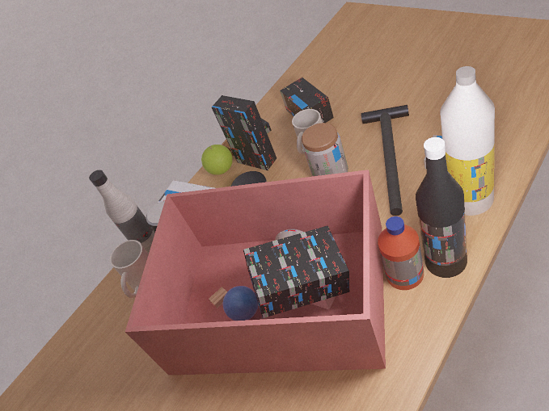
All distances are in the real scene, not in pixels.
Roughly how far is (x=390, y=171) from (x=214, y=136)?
66.64 inches

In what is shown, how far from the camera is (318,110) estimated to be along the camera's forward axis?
52.41 inches

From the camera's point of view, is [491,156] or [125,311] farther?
[125,311]

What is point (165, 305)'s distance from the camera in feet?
3.38

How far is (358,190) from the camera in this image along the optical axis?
1020mm

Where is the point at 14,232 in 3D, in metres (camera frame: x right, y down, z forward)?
(-1.247, 0.132, 2.698)

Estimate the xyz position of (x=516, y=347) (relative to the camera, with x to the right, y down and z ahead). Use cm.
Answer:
(73.2, 43.1, 165.7)

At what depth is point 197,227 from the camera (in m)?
1.16

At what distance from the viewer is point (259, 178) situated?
1.26m

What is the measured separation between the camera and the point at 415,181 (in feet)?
3.82

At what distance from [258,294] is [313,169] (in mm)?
387

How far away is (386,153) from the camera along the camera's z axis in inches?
47.48

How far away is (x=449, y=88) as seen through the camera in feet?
4.33

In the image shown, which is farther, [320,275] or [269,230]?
[269,230]

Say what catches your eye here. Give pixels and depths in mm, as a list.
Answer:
- box (306, 99): 1339 mm
- ball (240, 304): 1013 mm
- bottle (470, 140): 923 mm

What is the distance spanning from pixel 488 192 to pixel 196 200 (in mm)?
560

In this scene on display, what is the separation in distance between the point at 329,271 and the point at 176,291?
1.069ft

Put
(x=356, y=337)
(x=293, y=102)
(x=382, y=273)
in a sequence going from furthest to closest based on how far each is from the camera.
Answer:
(x=293, y=102) → (x=382, y=273) → (x=356, y=337)
